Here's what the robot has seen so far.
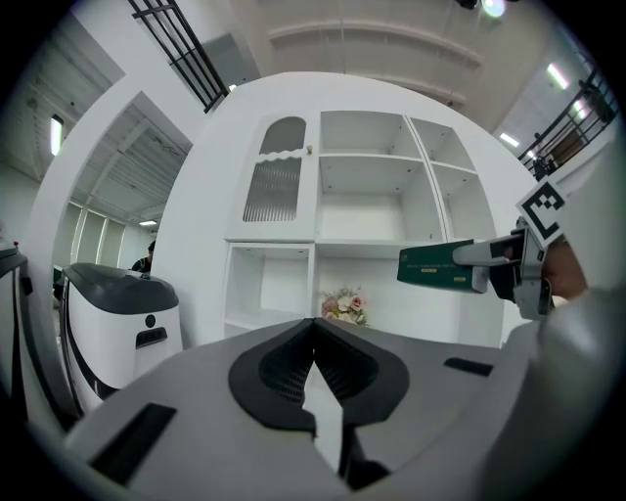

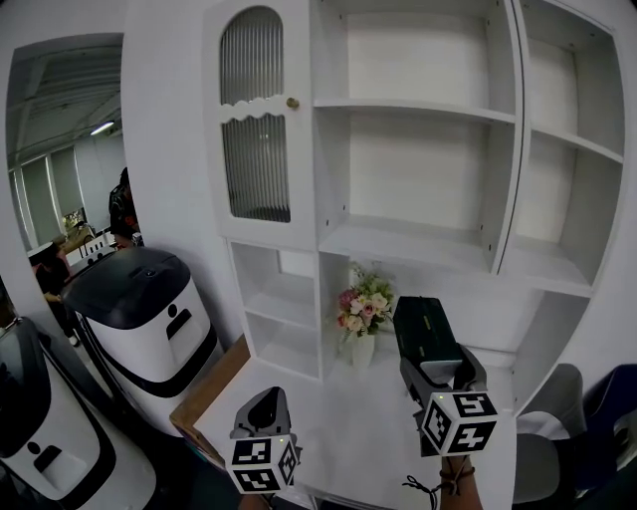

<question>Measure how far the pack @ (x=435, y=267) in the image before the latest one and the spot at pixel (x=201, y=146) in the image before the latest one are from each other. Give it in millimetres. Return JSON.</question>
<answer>{"value_mm": 1780}</answer>
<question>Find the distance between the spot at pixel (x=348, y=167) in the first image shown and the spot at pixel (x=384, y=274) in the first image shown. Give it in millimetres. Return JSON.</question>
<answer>{"value_mm": 459}</answer>
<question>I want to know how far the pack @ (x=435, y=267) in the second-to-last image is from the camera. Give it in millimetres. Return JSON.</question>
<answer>{"value_mm": 201}</answer>
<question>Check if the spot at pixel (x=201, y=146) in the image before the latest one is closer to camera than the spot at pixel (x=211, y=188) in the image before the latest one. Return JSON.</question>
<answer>{"value": false}</answer>
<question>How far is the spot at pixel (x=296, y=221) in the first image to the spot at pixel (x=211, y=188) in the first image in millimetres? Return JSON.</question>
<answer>{"value_mm": 832}</answer>
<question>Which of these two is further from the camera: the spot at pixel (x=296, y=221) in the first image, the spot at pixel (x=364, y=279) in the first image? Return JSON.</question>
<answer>{"value": "spot at pixel (x=364, y=279) in the first image"}</answer>
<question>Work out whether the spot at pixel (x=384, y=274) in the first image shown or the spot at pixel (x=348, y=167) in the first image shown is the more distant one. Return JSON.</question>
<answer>{"value": "spot at pixel (x=384, y=274) in the first image shown"}</answer>
